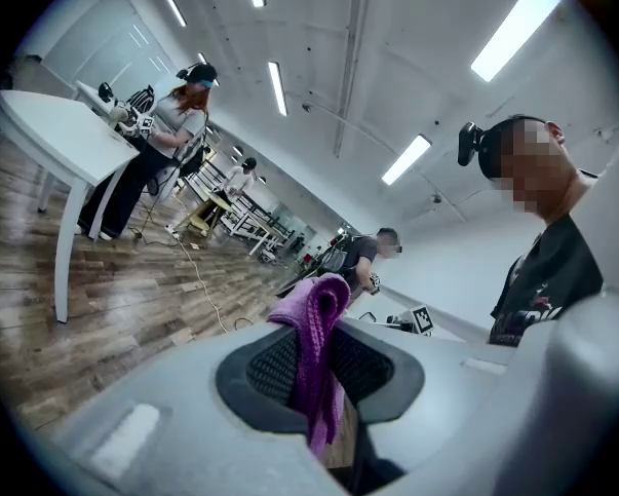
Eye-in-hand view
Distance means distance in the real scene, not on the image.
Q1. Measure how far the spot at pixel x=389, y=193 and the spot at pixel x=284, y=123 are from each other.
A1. 346 cm.

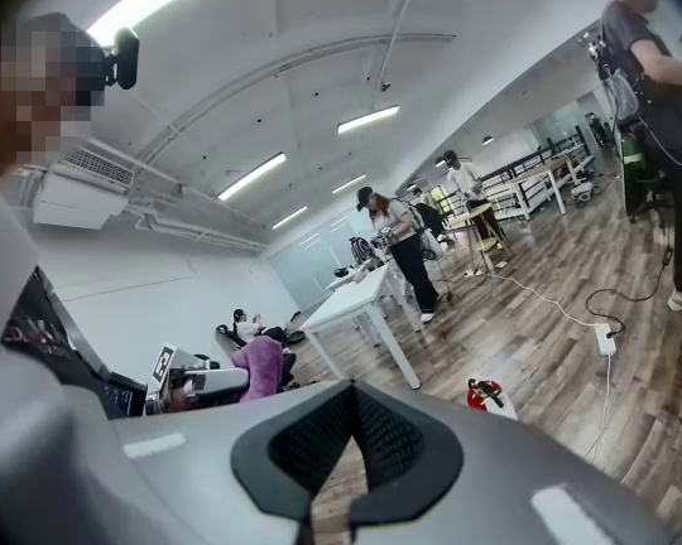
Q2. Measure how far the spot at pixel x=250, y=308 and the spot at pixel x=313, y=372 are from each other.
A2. 268 cm.

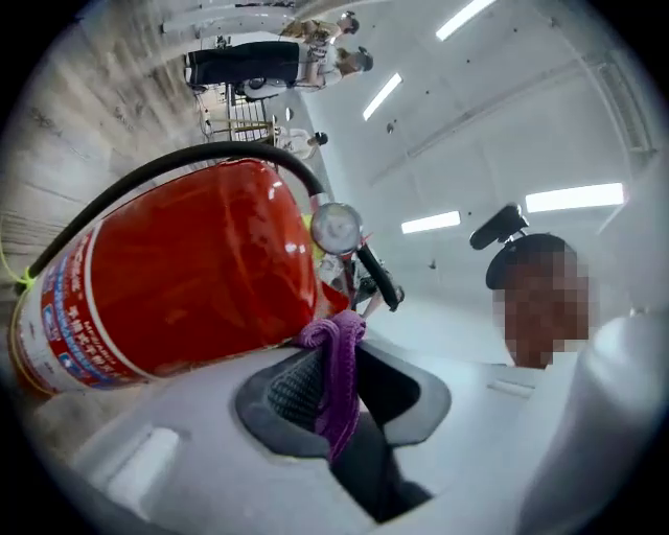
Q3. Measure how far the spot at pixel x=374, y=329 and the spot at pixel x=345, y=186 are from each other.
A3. 347 cm.

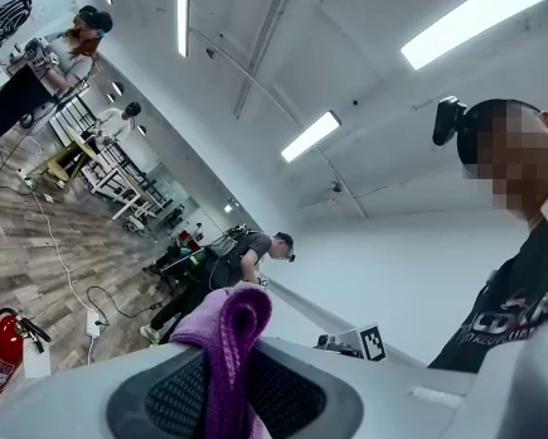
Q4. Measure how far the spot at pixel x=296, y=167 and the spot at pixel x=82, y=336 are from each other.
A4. 387 cm.

